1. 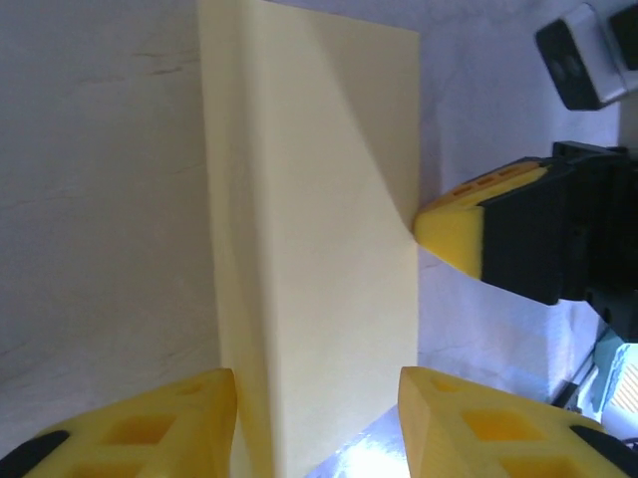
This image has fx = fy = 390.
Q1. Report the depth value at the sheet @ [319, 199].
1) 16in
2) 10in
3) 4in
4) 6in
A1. 4) 6in

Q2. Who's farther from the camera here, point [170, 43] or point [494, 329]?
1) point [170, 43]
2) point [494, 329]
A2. 2) point [494, 329]

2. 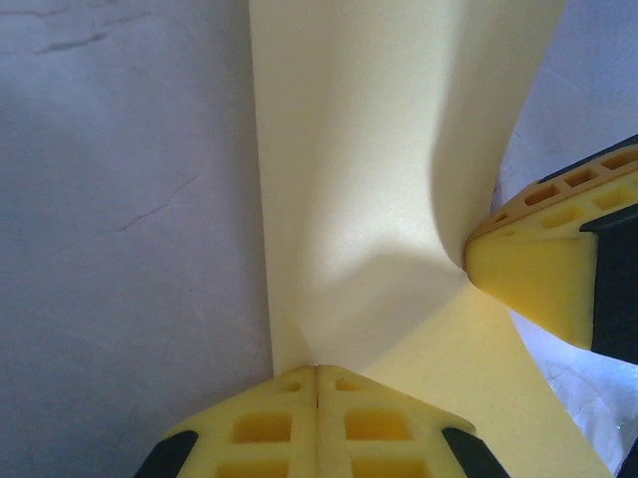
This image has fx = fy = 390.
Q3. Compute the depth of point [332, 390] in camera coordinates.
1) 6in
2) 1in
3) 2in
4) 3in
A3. 4) 3in

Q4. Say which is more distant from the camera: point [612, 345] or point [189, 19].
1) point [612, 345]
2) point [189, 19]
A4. 1) point [612, 345]

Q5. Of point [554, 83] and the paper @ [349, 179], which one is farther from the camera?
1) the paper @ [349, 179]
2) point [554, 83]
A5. 2) point [554, 83]

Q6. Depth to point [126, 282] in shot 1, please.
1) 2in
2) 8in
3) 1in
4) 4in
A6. 4) 4in

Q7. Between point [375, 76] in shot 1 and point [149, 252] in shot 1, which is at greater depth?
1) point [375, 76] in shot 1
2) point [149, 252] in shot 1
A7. 1) point [375, 76] in shot 1

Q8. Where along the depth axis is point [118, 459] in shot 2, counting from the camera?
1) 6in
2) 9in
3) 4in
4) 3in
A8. 4) 3in

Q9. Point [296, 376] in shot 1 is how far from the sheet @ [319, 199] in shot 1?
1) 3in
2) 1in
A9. 1) 3in

